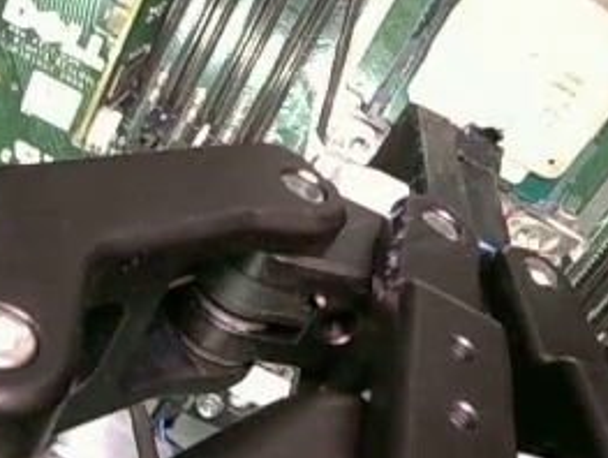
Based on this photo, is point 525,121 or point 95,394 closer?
point 95,394

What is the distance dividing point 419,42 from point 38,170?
0.429 ft

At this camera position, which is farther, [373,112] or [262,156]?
[373,112]

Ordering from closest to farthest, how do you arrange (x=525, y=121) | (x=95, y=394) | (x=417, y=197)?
(x=95, y=394) < (x=417, y=197) < (x=525, y=121)

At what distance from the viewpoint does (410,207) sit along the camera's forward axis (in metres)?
0.124

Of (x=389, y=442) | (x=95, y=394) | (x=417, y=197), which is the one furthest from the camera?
(x=417, y=197)

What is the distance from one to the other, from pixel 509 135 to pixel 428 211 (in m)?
0.088

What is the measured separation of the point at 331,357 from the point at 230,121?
0.120 meters

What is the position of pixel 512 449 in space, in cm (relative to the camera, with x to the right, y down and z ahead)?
(1.9, 2.0, 8.2)

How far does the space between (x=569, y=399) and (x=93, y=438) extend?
234 mm

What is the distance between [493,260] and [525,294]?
11 mm

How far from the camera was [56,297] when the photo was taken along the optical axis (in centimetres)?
7.7

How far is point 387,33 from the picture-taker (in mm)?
208

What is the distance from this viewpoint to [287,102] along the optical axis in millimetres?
221

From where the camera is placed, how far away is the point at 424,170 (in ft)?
0.467

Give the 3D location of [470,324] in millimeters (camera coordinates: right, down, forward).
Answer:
(18, 10, 99)

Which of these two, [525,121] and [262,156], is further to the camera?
[525,121]

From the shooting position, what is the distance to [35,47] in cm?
22.7

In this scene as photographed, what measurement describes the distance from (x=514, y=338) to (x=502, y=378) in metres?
0.020

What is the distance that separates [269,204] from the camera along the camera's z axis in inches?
4.17

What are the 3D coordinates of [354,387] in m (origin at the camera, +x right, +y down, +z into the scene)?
(0.006, 0.017, 0.099)

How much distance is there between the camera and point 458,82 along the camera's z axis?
0.203 metres

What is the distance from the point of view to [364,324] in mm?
109
